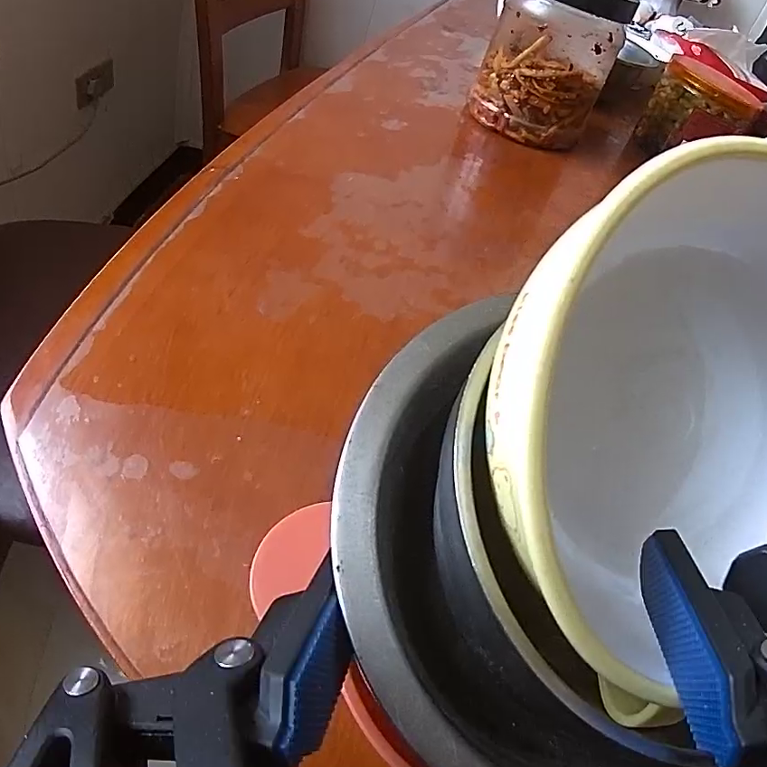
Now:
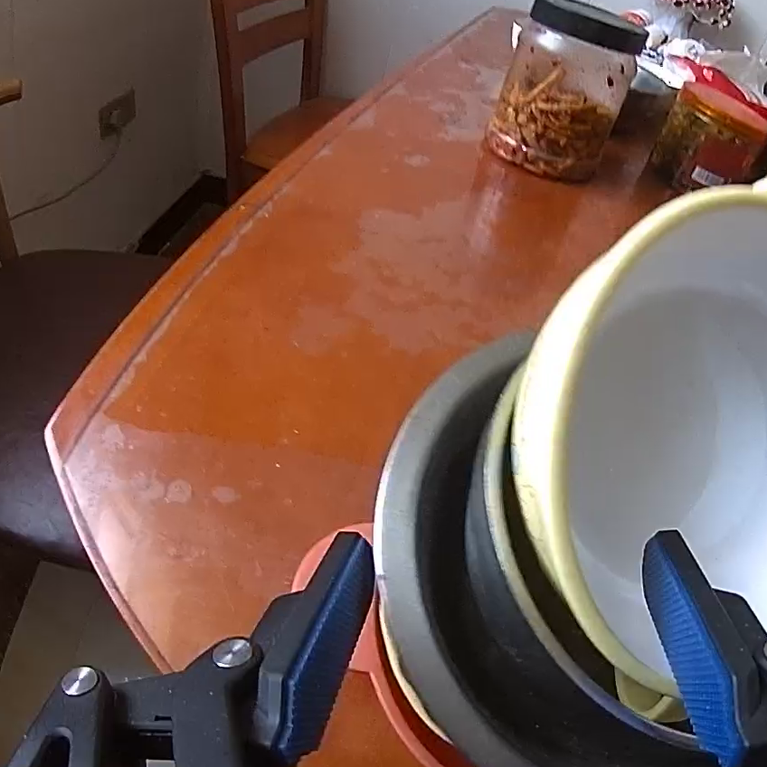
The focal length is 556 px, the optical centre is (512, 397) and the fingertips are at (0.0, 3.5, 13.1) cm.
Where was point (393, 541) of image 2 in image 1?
[353, 525]
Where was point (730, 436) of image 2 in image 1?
[721, 417]
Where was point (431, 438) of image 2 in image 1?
[397, 409]
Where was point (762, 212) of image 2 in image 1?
[766, 165]
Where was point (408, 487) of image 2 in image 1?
[370, 464]
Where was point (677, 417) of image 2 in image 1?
[665, 389]
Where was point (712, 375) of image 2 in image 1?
[703, 348]
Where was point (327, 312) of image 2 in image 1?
[296, 277]
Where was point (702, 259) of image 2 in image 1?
[699, 216]
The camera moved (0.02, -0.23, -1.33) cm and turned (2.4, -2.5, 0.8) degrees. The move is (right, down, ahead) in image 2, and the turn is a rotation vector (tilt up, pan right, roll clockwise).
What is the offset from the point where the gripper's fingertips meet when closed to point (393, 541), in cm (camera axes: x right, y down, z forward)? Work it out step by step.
Match in image 1: (353, 525)
Lens distortion: too large to triangulate
Estimated depth ~ 11.2 cm
Right of the camera = (x - centre x) * depth / focal length = (393 - 512) * 11.2 / 556 = -2.4 cm
Down from the camera = (y - centre y) * depth / focal length = (541 - 397) * 11.2 / 556 = 2.9 cm
From the fingertips = (right, down, depth) - fingertips = (-2.4, 2.9, 11.2) - (0.0, 3.5, 13.1) = (-2.4, -0.6, -1.9) cm
If I closed now, would that point be between the fingertips? maybe
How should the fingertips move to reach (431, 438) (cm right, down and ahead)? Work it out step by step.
Match in image 1: (397, 409)
Lens distortion: small
Without the rotation = (397, 409) rotated by (-2.4, 2.5, -0.8) degrees = (422, 434)
Shift in x = 422 - 431 = -9 px, too small to triangulate
Estimated depth ~ 13.1 cm
Right of the camera = (x - centre x) * depth / focal length = (431 - 512) * 13.1 / 556 = -1.9 cm
Down from the camera = (y - centre y) * depth / focal length = (438 - 397) * 13.1 / 556 = 1.0 cm
From the fingertips = (right, down, depth) - fingertips = (-1.9, 1.0, 13.1) - (0.0, 3.5, 13.1) = (-1.9, -2.5, 0.0) cm
If I closed now, would that point be between the fingertips? no
